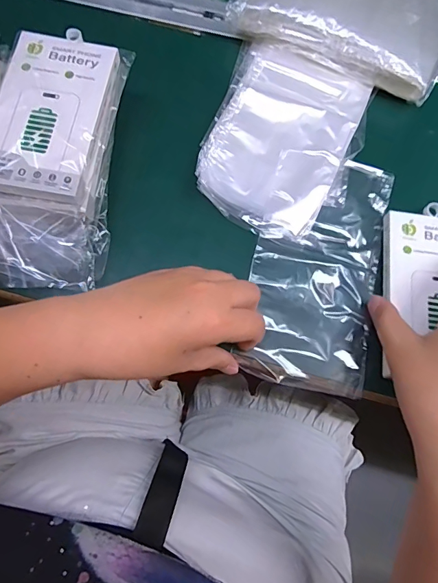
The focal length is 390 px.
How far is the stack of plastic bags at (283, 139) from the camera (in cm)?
34.3
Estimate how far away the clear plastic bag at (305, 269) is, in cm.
31.5
